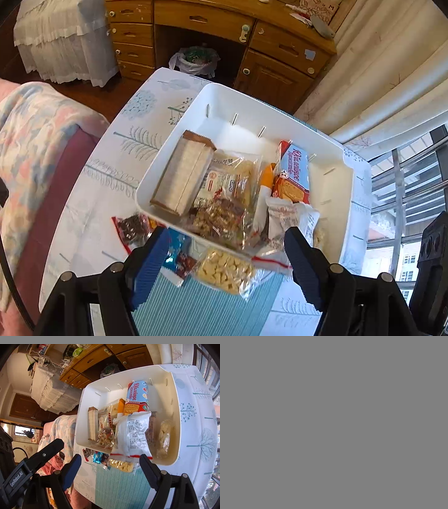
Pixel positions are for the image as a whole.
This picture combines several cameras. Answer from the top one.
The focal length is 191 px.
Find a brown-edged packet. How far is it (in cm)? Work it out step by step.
Location: (181, 178)
Edge pixels: (165, 215), (202, 136)
Size in the image = √((202 - 165)² + (215 - 136)²) = 87 px
True size ≈ 13.3 cm
Distance from the camera = focal length · true size / size in the image = 191 · 13.3 / 87 = 29.2 cm
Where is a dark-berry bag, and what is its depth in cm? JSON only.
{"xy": [133, 227], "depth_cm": 26.7}
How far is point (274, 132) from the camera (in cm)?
35.7
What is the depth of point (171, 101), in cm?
38.3
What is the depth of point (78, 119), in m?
0.429
